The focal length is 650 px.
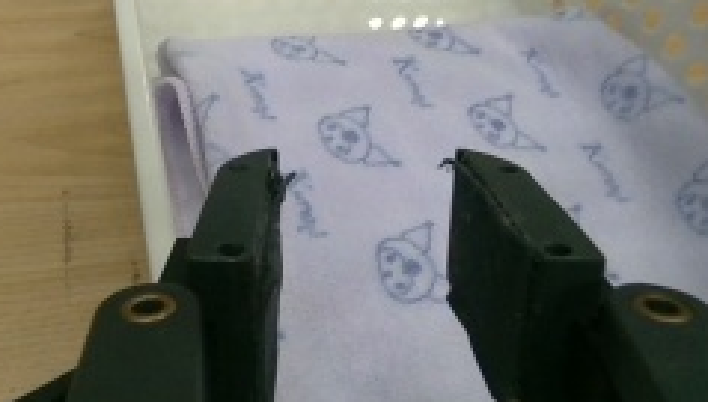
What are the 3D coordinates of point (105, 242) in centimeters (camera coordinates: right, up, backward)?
(-8.3, -1.4, -21.0)

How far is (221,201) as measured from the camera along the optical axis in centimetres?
8.9

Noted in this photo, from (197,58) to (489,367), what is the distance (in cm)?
16.4

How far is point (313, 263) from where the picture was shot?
0.609 ft

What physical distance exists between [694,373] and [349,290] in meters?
0.13

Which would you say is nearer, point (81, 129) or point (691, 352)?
point (691, 352)

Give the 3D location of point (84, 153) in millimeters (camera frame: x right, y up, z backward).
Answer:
(-99, 17, -228)

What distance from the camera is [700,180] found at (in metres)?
0.23

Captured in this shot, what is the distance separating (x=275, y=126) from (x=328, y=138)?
0.060 feet

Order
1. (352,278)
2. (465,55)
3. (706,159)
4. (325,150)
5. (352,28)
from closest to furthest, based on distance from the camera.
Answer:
(352,278), (325,150), (706,159), (465,55), (352,28)

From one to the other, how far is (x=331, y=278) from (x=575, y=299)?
0.369 feet

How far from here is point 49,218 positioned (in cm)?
21.1

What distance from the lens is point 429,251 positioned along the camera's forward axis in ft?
0.65

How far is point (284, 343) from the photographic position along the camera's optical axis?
0.563 ft

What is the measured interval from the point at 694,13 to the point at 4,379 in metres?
0.26

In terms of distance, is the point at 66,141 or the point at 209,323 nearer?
the point at 209,323

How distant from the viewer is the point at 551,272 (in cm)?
7.6

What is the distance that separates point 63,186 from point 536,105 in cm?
17.8

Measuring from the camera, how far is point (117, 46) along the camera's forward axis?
261mm

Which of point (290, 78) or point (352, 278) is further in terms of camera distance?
point (290, 78)

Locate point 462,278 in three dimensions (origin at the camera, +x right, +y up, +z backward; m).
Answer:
(0.017, -0.012, -0.103)

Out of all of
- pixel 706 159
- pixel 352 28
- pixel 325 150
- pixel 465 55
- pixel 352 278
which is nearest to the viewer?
pixel 352 278

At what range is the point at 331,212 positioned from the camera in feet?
0.65
